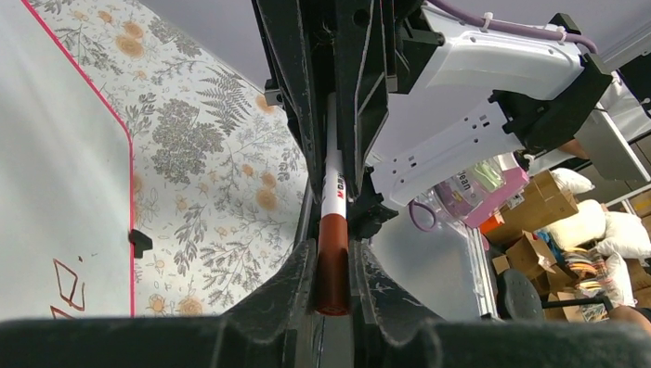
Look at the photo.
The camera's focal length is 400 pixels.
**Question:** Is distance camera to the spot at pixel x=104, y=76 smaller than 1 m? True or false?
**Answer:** true

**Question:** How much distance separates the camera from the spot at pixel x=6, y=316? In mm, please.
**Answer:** 235 mm

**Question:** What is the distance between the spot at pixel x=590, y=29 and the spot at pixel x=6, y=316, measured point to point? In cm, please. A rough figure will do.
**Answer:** 88 cm

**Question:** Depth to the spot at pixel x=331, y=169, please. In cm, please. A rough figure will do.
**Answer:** 18 cm

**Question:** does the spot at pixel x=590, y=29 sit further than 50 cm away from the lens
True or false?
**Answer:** true

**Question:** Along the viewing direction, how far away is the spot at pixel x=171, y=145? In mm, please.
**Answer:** 565 mm

